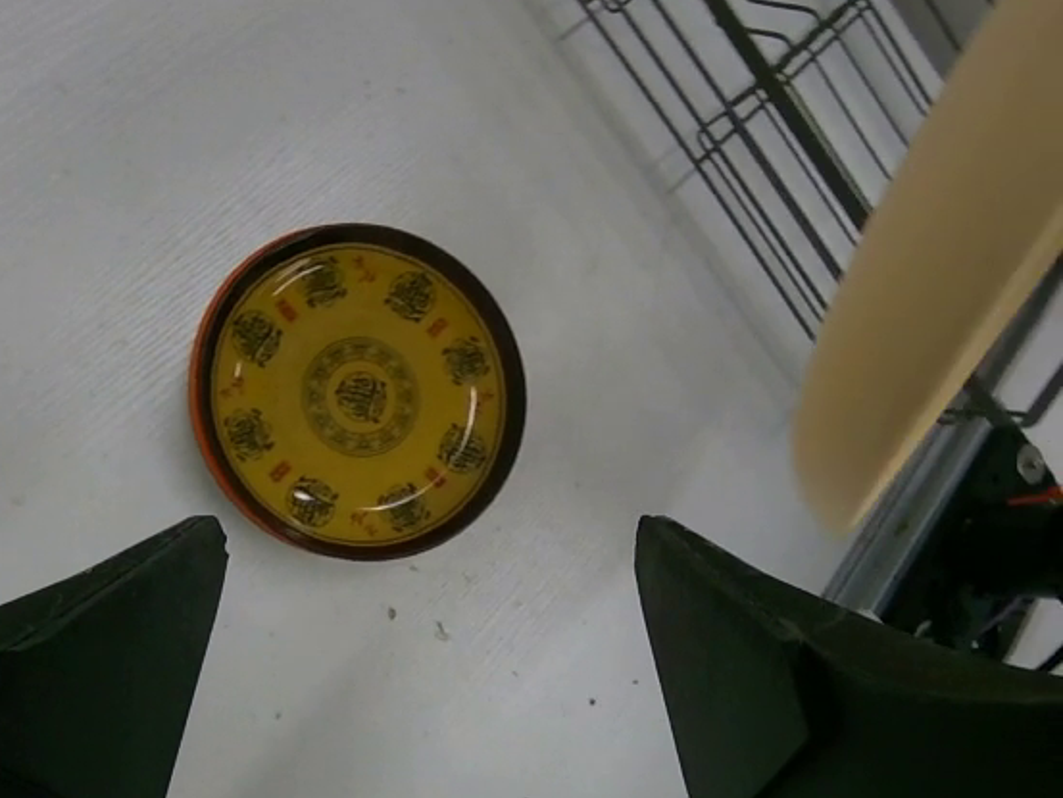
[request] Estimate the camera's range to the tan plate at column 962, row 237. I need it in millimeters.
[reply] 113
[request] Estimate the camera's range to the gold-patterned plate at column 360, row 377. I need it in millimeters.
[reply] 346
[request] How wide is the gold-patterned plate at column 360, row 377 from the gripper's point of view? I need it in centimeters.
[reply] 15.2
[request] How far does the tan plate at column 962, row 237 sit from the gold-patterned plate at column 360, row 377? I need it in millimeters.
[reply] 261
